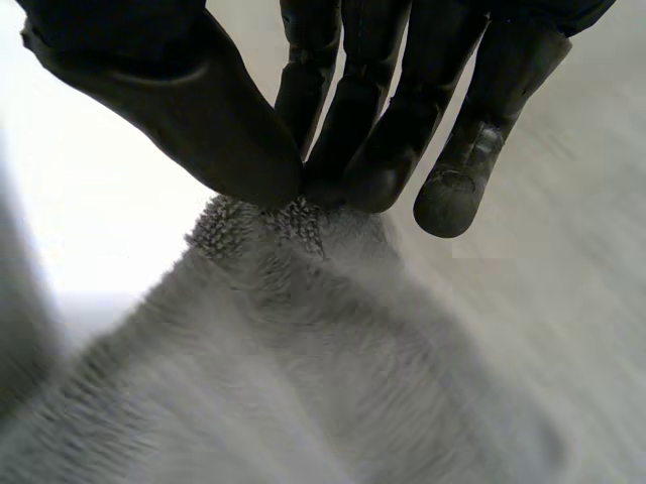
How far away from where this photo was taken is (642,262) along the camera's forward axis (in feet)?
1.470

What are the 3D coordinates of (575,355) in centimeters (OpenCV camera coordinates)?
(30.6, 13.9, 47.0)

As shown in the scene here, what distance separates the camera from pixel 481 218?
20.69 inches

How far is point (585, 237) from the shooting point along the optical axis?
0.476 metres

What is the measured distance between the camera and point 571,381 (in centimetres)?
47.0

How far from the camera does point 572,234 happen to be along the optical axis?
48.2 centimetres

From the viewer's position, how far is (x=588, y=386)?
462mm

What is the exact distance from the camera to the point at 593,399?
0.460m

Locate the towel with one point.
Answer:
(303, 354)

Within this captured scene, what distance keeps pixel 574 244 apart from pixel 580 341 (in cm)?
11.6

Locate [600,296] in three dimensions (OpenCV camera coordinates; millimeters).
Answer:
(331, 69, 464)

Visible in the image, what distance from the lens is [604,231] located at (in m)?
0.468
